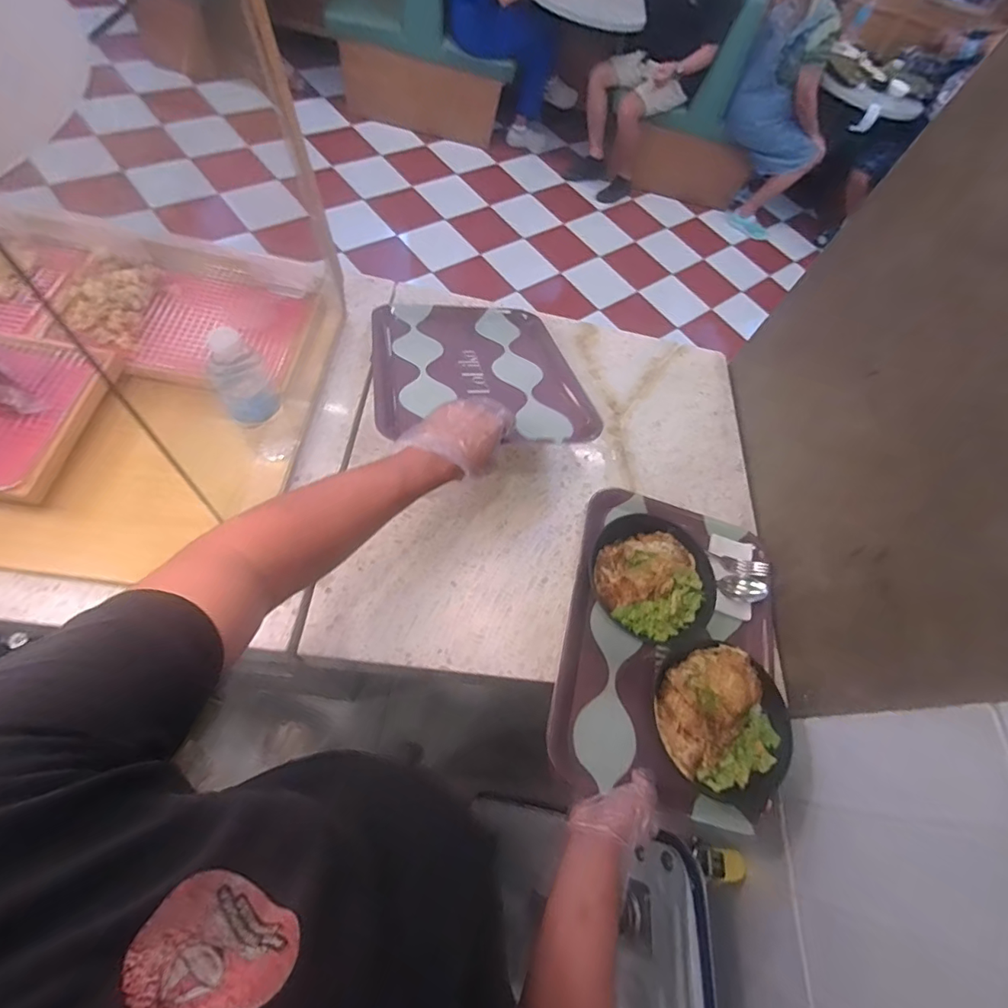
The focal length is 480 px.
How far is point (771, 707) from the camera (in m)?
0.585
